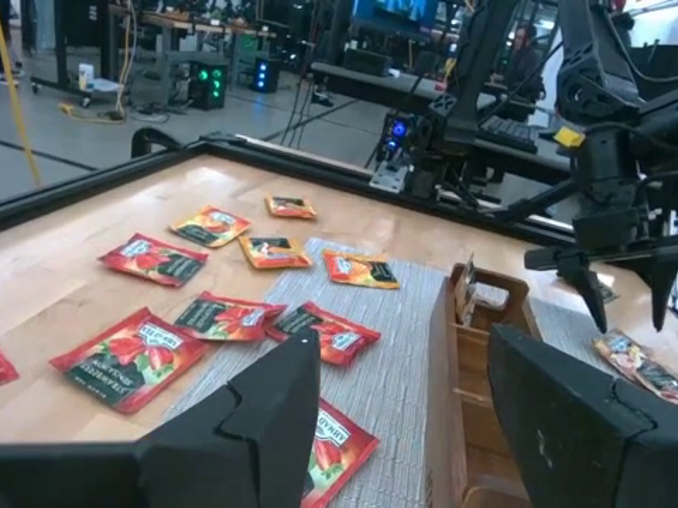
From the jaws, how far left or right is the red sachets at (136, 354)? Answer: 15.8 cm to the left
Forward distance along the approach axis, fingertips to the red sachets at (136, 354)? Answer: 16.4 cm
